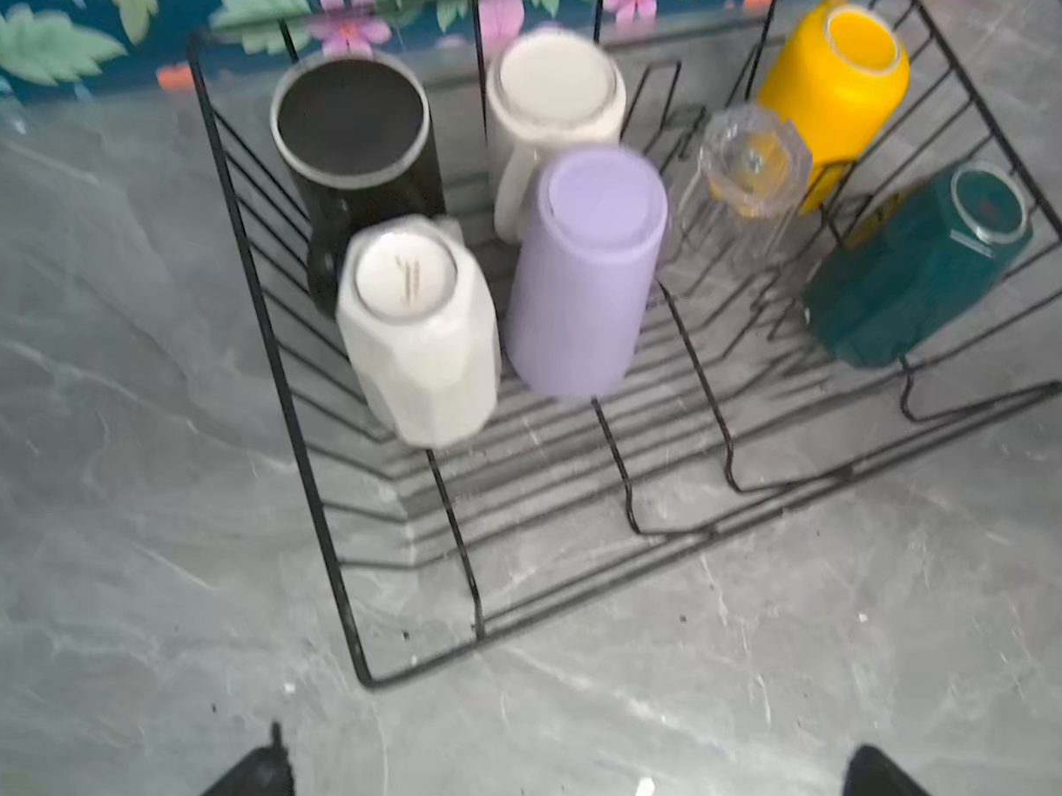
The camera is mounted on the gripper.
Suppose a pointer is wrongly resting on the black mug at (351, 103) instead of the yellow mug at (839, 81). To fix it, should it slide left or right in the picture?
right

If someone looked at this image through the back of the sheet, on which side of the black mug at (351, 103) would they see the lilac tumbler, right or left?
left

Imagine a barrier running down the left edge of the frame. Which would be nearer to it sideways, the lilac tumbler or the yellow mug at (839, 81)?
the lilac tumbler

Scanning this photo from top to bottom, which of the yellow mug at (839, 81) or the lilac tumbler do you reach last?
the lilac tumbler

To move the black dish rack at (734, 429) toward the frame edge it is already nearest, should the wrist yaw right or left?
left

